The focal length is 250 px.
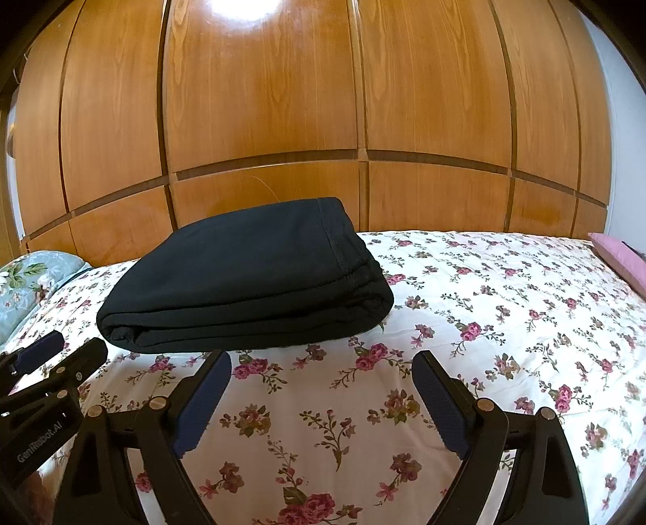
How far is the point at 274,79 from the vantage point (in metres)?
0.331

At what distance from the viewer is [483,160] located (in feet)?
1.351

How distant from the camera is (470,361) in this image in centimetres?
16.7

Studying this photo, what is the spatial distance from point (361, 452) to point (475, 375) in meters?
0.106

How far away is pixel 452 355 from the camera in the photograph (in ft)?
0.578

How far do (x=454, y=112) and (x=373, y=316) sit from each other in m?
0.464

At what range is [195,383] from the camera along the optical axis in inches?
3.07

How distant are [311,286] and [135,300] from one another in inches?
6.63

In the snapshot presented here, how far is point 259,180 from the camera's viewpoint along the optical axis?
0.424m

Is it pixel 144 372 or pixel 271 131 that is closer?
pixel 144 372

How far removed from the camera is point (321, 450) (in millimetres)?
119

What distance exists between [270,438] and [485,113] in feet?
2.131

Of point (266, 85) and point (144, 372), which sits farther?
point (266, 85)

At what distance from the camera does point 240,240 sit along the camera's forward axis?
27.3 cm

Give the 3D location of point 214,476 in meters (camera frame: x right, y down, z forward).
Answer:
(-0.061, 0.113, 0.100)

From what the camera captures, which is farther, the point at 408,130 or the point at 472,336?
the point at 408,130

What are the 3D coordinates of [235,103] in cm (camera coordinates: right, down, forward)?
(-15.4, -32.3, 34.8)
